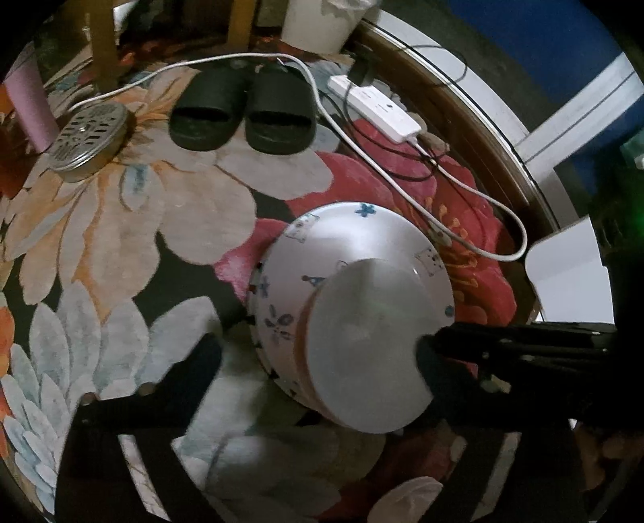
From the camera's viewpoint, the closer of point (172, 232) and point (434, 68) is point (172, 232).
Looking at point (455, 223) and point (382, 445), the one further back is point (455, 223).
Comparing point (441, 208) and point (173, 357), the more distant object is point (441, 208).
Going straight from point (441, 208) to point (455, 223) covers 0.034 m.
Along the camera's viewing axis, point (244, 367) is 0.203 m out.
